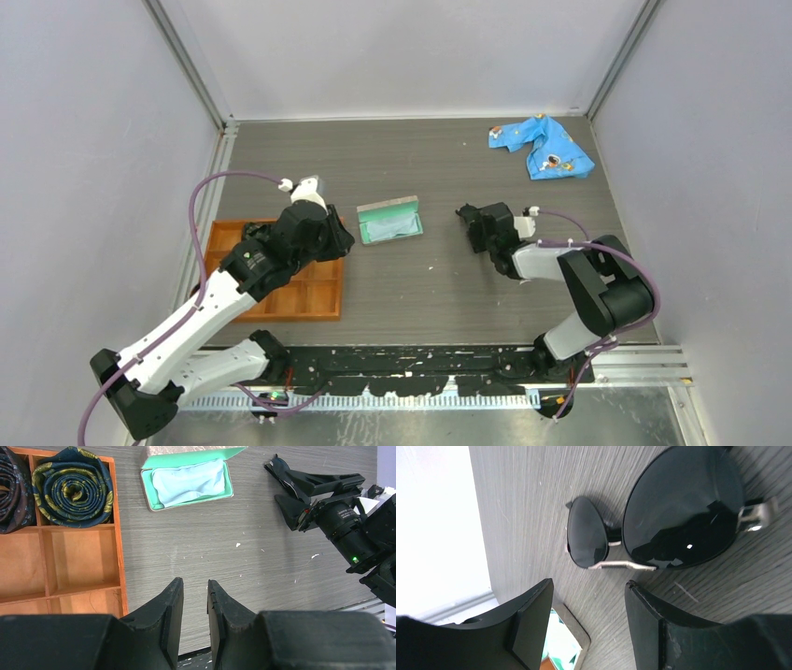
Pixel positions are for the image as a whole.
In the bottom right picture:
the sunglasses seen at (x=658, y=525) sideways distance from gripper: right by 1.3 in
